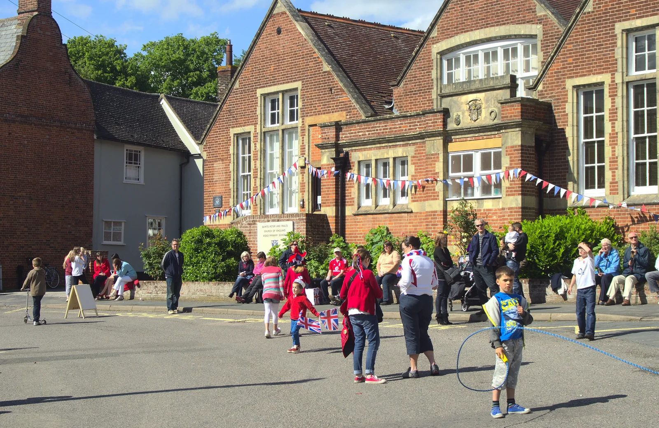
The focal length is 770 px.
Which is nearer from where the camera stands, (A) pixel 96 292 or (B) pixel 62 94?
(A) pixel 96 292

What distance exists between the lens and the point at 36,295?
56.7ft

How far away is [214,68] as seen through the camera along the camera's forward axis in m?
58.2

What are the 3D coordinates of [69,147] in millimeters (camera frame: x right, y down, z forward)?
(-11175, -2862, 32969)

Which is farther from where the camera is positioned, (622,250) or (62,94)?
(62,94)

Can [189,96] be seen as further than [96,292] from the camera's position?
Yes

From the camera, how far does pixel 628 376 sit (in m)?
9.13

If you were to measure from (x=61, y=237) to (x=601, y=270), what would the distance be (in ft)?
76.1

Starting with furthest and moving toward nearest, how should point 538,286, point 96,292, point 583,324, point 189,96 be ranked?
point 189,96
point 96,292
point 538,286
point 583,324

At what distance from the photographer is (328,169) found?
80.0ft

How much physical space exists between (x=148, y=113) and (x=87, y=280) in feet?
41.3

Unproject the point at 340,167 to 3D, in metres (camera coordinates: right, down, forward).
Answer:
(0.36, -1.46, 24.12)

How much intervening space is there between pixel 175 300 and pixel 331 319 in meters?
8.00

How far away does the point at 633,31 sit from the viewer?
64.6 feet

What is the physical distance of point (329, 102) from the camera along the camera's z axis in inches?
1018

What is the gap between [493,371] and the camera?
9.73 metres

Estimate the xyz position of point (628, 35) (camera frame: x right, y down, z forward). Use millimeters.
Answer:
(7726, -4610, 19781)

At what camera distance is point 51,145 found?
32.2 meters

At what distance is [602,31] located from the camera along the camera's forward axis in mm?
20031

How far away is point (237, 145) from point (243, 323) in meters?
13.6

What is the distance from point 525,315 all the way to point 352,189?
16599 mm

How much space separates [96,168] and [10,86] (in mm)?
5128

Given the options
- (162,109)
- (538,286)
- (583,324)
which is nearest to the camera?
(583,324)
